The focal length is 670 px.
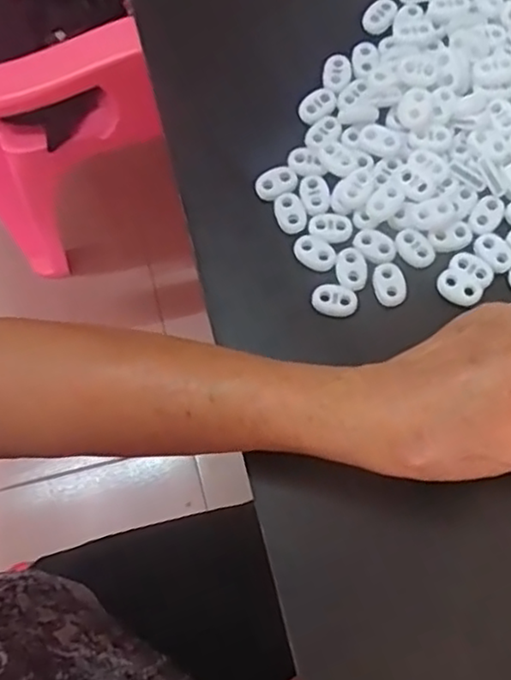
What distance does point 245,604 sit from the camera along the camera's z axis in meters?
0.574

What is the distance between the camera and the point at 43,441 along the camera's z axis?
0.311 m

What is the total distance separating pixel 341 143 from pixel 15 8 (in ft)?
2.880

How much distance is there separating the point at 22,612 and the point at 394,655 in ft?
0.777

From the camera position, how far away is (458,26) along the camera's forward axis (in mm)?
386

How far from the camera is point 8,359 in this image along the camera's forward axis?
305mm

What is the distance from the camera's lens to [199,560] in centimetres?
56.7

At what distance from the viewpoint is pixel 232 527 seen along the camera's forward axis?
0.574 meters

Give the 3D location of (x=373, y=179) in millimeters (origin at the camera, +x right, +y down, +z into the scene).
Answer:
(61, -82, 359)

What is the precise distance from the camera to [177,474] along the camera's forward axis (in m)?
1.163

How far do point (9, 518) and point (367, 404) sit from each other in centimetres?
102.1

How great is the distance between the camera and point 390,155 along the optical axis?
365mm

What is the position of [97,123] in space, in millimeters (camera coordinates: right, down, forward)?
(-210, -283, 925)

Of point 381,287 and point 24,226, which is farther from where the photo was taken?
point 24,226

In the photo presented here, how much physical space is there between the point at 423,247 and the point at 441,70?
99 mm

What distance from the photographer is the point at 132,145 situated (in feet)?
3.119

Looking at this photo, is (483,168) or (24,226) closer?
(483,168)

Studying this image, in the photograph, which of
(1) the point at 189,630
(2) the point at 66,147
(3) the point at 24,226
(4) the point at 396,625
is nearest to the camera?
(4) the point at 396,625

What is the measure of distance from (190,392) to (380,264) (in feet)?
0.421

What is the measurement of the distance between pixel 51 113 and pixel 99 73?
235mm

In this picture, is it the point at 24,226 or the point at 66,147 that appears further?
the point at 24,226

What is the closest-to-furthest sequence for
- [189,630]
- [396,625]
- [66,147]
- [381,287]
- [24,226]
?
[396,625] → [381,287] → [189,630] → [66,147] → [24,226]

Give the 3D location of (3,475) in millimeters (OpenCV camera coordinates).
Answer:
(-412, 224, 1082)
